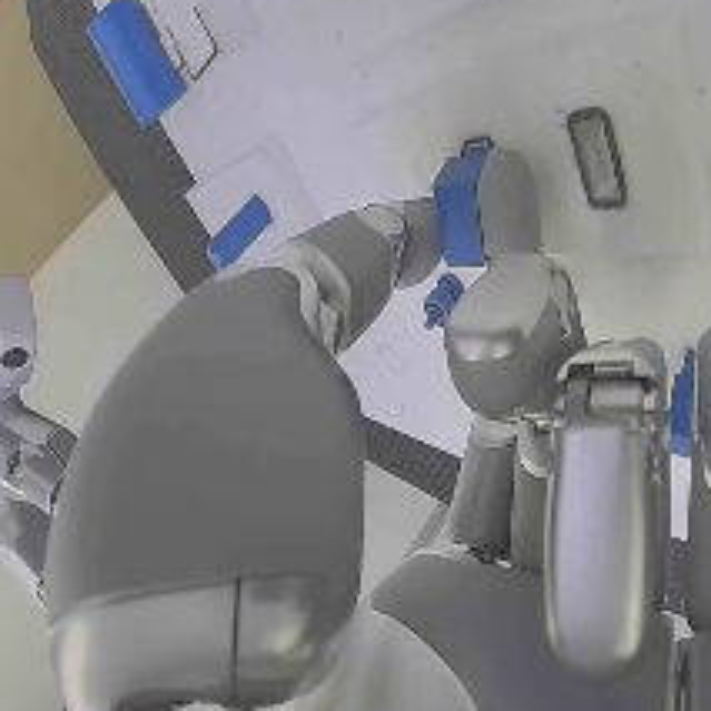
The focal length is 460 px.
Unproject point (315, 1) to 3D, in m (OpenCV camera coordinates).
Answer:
(-0.016, -0.093, 0.133)

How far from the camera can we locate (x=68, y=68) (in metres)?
0.439

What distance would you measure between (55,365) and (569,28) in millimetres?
1686

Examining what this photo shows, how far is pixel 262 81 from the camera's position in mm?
188

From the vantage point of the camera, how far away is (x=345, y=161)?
0.596ft

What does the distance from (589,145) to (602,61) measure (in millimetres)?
18

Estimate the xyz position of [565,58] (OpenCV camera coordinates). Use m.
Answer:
(0.048, -0.056, 0.089)

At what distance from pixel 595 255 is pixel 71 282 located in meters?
1.725

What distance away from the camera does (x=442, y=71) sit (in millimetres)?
119

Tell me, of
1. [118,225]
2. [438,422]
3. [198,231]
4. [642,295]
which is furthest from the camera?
[118,225]

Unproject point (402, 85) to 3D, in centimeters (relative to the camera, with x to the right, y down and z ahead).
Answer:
(1.3, -6.9, 13.3)

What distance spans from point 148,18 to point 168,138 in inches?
4.51

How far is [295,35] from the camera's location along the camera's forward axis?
153mm

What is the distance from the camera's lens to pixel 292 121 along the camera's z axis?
0.191m

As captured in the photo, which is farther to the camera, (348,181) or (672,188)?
(348,181)

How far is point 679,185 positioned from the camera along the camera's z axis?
0.085m

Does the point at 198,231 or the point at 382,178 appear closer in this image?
the point at 382,178

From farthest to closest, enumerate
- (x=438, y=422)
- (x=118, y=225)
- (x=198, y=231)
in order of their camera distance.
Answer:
(x=118, y=225), (x=198, y=231), (x=438, y=422)

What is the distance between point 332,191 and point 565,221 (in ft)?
0.380

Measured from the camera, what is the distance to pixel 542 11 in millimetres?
87

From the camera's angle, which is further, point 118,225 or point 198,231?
point 118,225

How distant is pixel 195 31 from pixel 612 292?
0.183 m

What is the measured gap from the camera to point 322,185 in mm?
207
